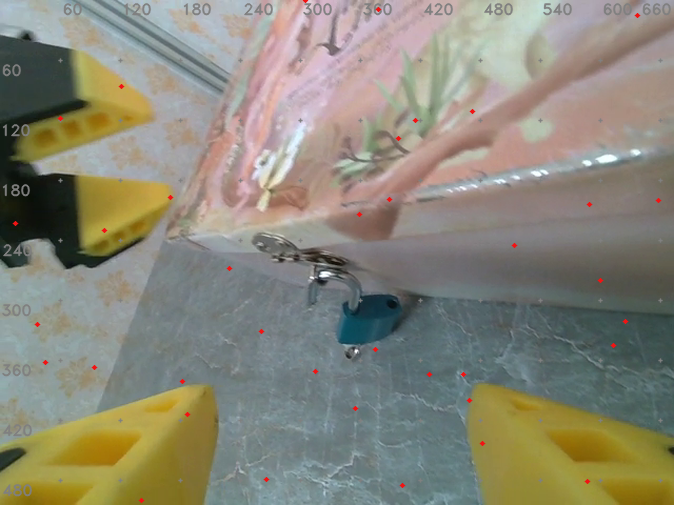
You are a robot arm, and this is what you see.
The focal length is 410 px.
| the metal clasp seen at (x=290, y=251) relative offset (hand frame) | Left by 1.8cm, up by 1.1cm and forward by 5.6cm. |
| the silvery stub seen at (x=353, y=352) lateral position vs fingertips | Right by 0.6cm. |
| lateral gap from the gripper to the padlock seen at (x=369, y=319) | Right by 1.1cm. |
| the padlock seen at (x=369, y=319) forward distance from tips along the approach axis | 7.1cm. |
